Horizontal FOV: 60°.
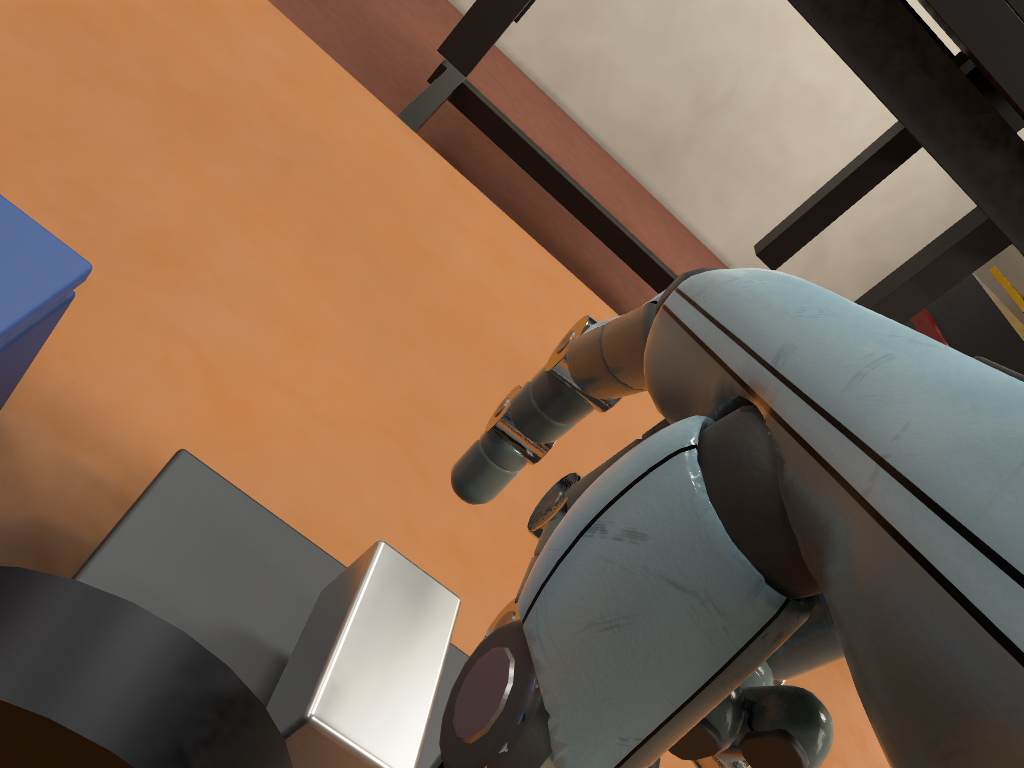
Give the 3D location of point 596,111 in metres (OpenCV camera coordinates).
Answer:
(0.437, -1.409, 4.580)

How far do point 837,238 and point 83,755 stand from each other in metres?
5.005

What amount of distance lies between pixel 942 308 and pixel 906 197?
6.549 feet

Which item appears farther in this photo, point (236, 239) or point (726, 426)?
point (236, 239)

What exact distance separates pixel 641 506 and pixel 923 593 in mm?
42

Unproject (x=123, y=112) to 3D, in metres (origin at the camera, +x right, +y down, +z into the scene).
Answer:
(-0.193, -0.135, 0.440)

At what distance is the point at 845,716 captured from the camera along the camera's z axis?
560 mm

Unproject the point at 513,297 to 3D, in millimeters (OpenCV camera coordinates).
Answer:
(1, -60, 616)

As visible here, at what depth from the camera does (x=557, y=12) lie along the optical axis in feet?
14.333

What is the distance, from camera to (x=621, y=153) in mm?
4669

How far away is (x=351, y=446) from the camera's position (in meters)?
0.398

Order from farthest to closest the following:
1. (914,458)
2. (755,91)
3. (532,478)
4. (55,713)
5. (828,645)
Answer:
(755,91)
(532,478)
(828,645)
(55,713)
(914,458)

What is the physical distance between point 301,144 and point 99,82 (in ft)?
0.422

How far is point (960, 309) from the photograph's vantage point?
9.019 feet

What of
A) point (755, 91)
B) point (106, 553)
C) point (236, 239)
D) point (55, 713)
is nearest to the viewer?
point (55, 713)

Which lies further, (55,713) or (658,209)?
(658,209)

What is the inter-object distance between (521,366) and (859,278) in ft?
15.397

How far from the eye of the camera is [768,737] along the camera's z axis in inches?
5.59

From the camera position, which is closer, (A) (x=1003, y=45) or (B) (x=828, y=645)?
(B) (x=828, y=645)

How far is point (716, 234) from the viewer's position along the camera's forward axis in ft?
15.792

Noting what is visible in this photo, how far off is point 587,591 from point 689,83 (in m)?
4.682

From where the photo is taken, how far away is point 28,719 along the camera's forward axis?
131 mm

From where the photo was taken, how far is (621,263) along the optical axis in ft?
12.013
